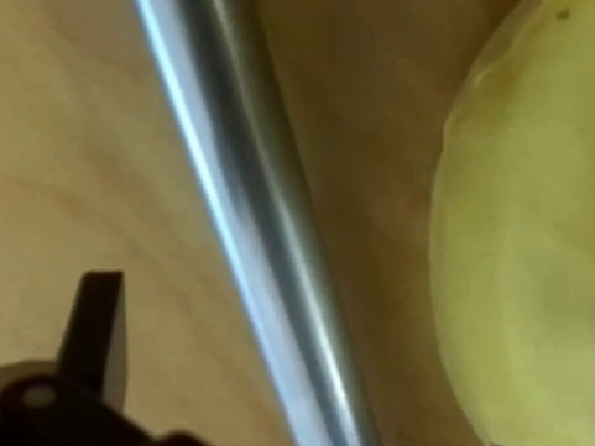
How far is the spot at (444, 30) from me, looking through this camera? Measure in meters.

0.180

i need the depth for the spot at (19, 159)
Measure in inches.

7.4

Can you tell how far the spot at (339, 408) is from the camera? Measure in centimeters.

18.9

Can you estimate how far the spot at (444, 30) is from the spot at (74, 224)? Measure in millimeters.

87

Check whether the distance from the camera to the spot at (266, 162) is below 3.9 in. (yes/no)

No

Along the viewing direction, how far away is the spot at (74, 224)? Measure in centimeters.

19.5

